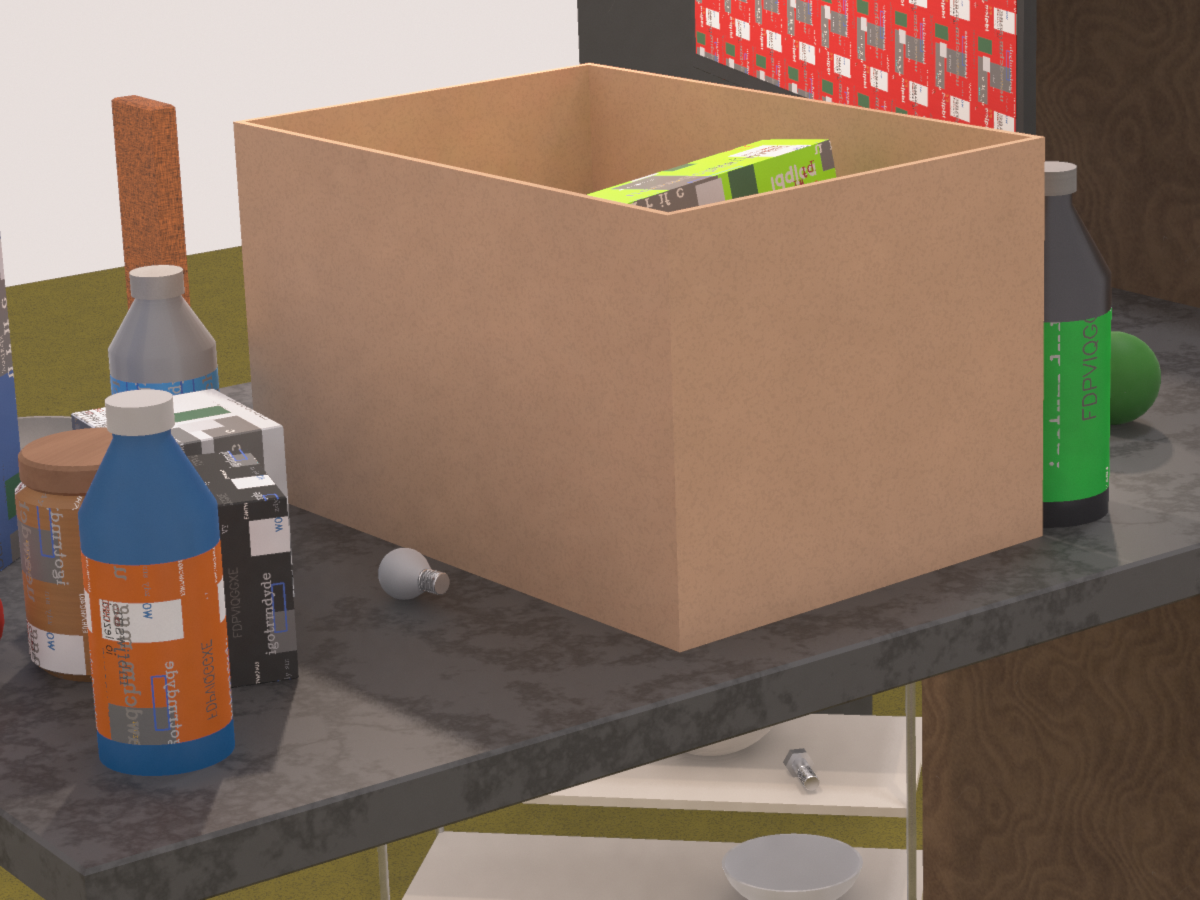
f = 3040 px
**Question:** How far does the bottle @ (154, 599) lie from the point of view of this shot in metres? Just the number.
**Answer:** 1.35

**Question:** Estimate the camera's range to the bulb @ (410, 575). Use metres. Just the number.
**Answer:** 1.58

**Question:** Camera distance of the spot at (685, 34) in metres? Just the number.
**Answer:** 3.63

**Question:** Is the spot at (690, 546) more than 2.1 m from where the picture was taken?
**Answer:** no

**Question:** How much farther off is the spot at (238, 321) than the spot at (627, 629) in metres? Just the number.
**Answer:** 4.65

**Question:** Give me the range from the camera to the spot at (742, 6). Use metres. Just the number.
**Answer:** 2.17

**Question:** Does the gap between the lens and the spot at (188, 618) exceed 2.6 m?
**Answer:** no

